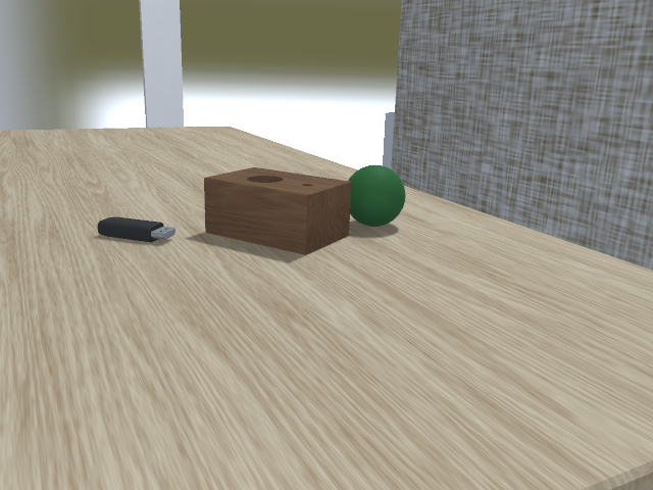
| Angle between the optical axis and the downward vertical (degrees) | 73 |
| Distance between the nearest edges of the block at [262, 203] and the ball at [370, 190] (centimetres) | 1.2 |
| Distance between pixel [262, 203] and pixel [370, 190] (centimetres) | 7.7 |
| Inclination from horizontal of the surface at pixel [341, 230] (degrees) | 90 |
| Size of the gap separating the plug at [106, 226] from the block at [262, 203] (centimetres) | 2.3 |
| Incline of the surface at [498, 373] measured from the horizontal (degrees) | 0 |
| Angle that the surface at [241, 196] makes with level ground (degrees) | 90 |
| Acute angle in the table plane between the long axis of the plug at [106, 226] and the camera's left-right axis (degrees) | 18 |
